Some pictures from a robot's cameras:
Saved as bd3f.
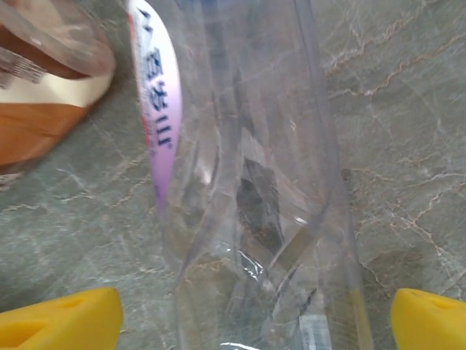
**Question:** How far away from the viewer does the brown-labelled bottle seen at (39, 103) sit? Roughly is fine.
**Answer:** approx. 10 centimetres

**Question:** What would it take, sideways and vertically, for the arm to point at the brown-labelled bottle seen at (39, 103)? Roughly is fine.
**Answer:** left 7 centimetres and up 5 centimetres

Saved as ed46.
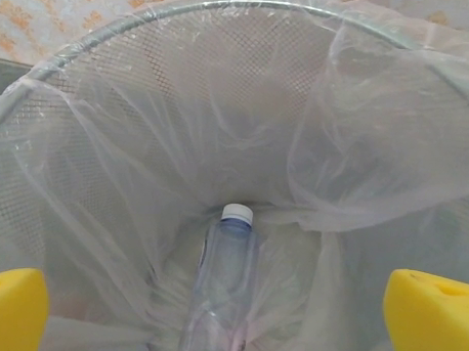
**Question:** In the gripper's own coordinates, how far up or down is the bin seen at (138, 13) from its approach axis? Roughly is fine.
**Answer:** up 4 centimetres

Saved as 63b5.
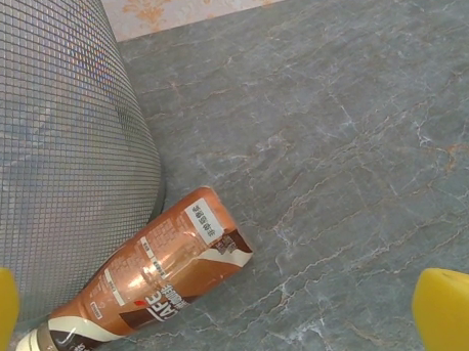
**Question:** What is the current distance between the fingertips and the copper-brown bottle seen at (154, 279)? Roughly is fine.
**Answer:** approx. 16 centimetres

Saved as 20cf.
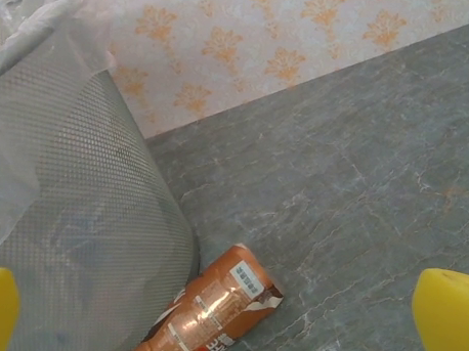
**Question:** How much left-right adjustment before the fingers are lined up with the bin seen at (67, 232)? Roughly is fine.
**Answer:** left 9 centimetres

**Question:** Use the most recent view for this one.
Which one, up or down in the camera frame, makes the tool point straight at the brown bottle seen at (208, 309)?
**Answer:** down

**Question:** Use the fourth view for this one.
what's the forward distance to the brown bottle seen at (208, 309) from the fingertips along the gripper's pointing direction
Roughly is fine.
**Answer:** approx. 15 centimetres

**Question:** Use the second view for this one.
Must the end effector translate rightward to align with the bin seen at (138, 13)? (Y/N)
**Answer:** N

